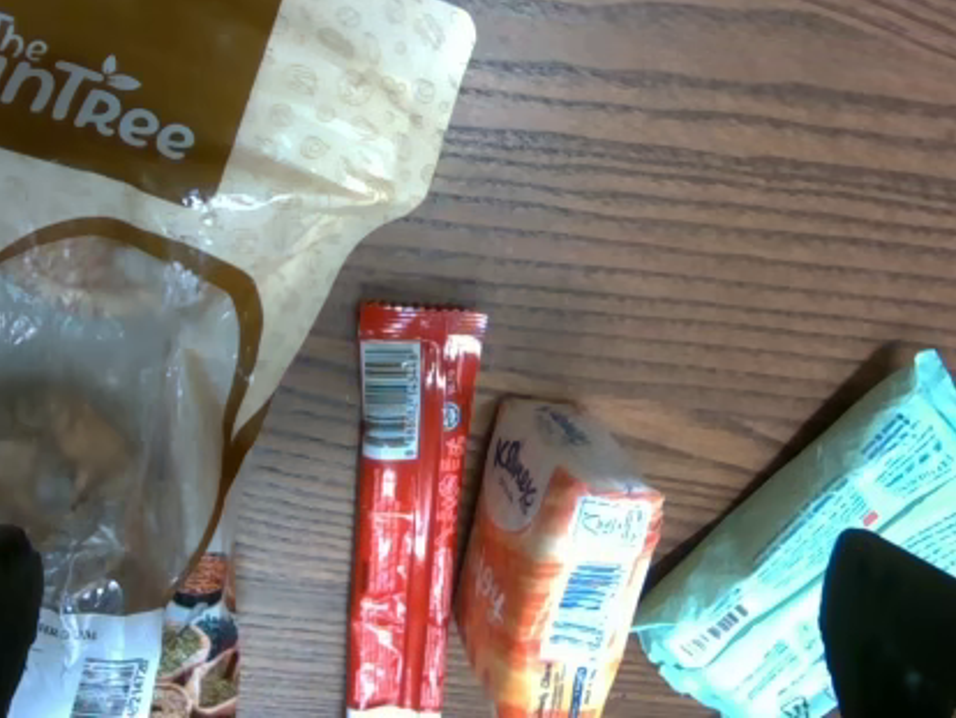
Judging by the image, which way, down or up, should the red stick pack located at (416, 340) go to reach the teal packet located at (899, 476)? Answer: down
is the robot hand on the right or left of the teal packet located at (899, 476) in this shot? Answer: left
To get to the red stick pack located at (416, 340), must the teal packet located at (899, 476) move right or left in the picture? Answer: left
